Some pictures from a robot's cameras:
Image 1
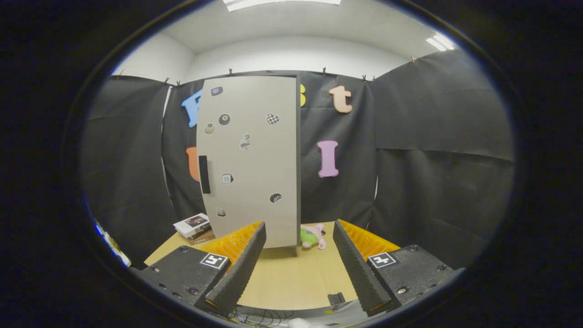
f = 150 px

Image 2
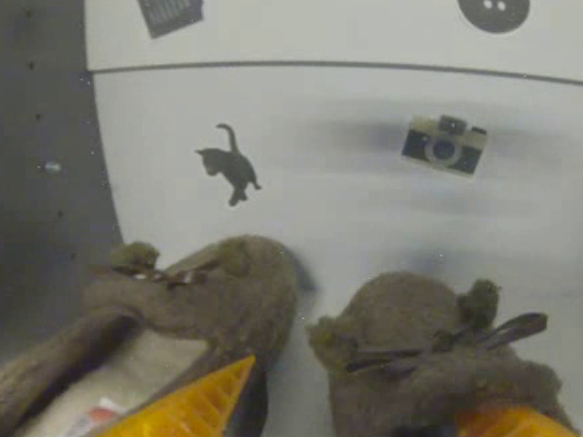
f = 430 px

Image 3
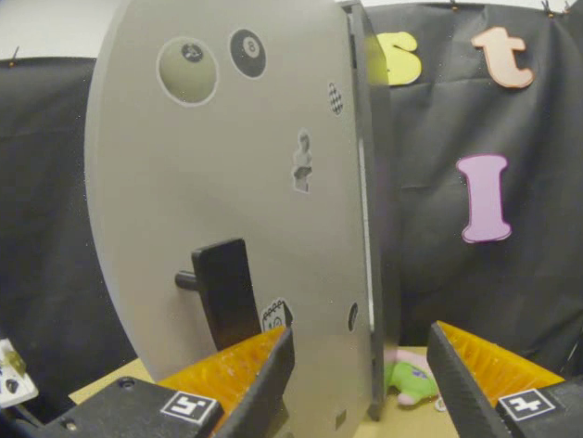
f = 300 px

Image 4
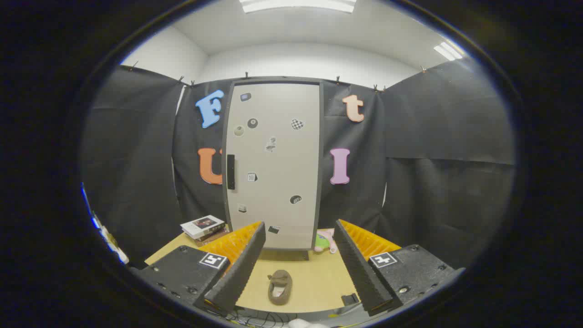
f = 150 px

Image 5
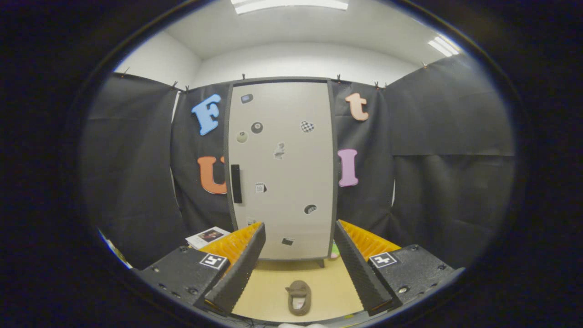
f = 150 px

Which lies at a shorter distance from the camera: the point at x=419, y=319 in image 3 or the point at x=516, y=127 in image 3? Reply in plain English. The nearer to the camera, of the point at x=419, y=319 in image 3 and the point at x=516, y=127 in image 3, is the point at x=516, y=127 in image 3.
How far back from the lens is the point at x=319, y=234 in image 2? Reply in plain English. Looking through the camera, the point at x=319, y=234 in image 2 is about 269 mm away.
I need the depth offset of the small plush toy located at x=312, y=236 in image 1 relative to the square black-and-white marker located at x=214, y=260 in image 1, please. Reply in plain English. Measured from the camera, the small plush toy located at x=312, y=236 in image 1 sits behind the square black-and-white marker located at x=214, y=260 in image 1 by 671 mm.
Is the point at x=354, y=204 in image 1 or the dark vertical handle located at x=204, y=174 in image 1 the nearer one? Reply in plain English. Out of the point at x=354, y=204 in image 1 and the dark vertical handle located at x=204, y=174 in image 1, closest to the camera is the dark vertical handle located at x=204, y=174 in image 1.
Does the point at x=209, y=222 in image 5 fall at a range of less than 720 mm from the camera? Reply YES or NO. NO
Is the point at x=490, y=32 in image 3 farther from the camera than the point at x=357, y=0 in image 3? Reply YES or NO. YES
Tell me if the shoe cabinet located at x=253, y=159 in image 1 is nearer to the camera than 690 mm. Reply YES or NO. YES
